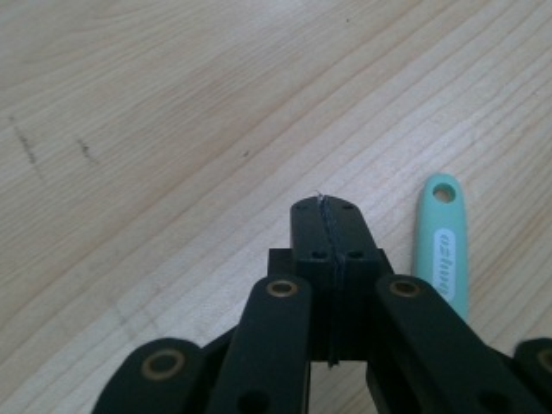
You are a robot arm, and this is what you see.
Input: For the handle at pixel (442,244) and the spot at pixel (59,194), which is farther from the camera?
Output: spot at pixel (59,194)
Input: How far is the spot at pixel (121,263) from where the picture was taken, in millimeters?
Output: 144
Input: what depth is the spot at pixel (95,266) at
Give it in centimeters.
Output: 14.5
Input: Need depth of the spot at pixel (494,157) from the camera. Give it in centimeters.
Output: 14.3
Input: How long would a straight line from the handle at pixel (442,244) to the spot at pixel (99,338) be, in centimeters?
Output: 12.6
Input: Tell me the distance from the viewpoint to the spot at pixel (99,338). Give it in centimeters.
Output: 13.5
